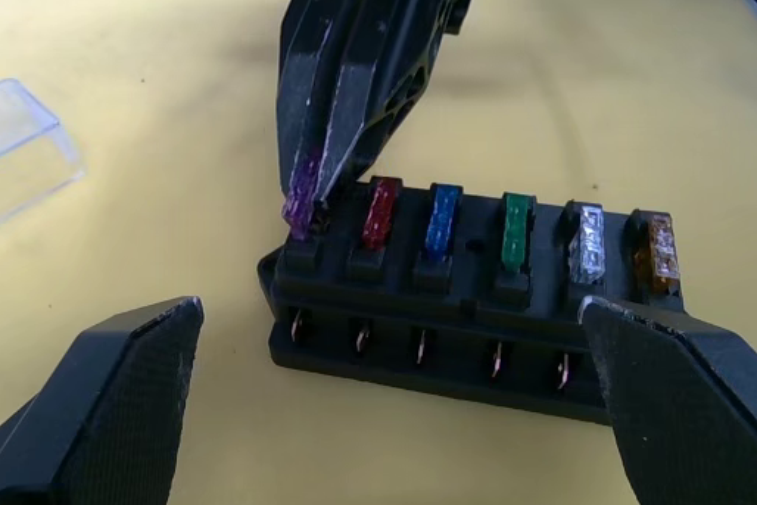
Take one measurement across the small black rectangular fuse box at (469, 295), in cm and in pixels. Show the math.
Physical size ≈ 5.0 cm
Edge pixels: (456, 397), (482, 198)
Size in pixels = √((482 − 456)² + (397 − 198)²) = 201 px
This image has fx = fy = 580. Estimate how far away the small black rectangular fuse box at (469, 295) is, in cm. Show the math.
Depth = focal length × physical size ÷ size in pixels = 580 × 5.0 ÷ 201 = 14.4 cm
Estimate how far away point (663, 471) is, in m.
0.078
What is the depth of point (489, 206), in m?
0.146
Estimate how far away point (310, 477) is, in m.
0.136
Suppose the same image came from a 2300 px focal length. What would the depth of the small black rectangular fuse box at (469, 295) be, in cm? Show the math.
Depth = focal length × physical size ÷ size in pixels = 2300 × 5.0 ÷ 201 = 57.2 cm
